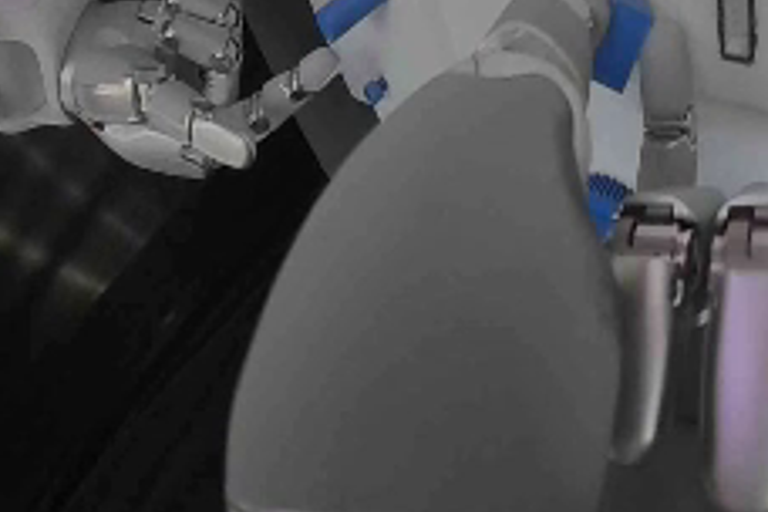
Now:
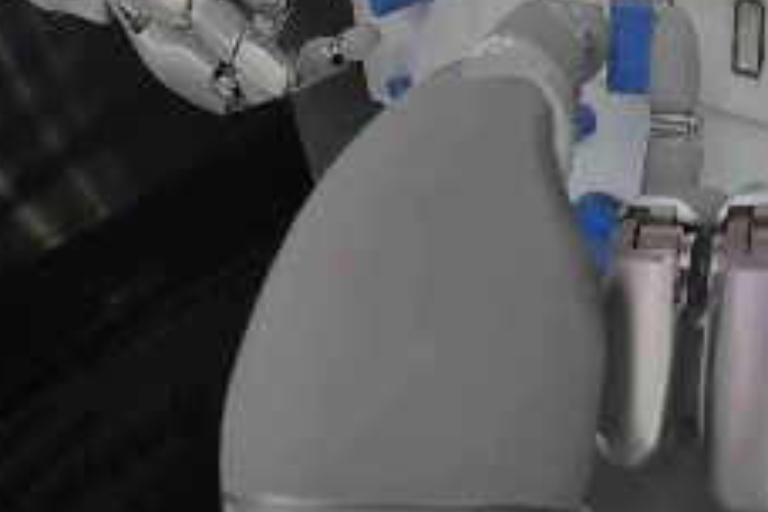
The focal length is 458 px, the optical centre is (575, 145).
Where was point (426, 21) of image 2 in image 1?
[387, 23]
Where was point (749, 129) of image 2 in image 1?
[747, 109]
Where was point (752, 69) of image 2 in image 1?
[744, 54]
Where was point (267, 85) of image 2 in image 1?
[228, 156]
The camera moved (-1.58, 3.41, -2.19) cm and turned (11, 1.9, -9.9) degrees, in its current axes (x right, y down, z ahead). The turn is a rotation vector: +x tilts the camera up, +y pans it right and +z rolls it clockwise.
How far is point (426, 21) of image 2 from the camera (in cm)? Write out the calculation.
In image 1: (387, 23)
Lens distortion: too large to triangulate
Depth ≈ 26.8 cm
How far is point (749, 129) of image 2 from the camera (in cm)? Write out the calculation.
In image 1: (747, 109)
Lens distortion: too large to triangulate
Depth ≈ 17.3 cm
